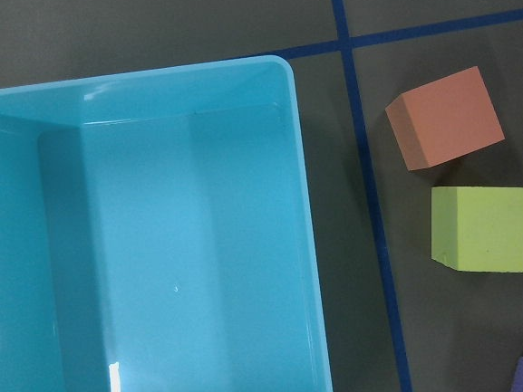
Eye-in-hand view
How far away from the viewer does the orange cube at pixel (444, 119) sit in inches? -> 13 inches.
Width across the orange cube at pixel (444, 119), please. Report lengths in inches. -> 3 inches.
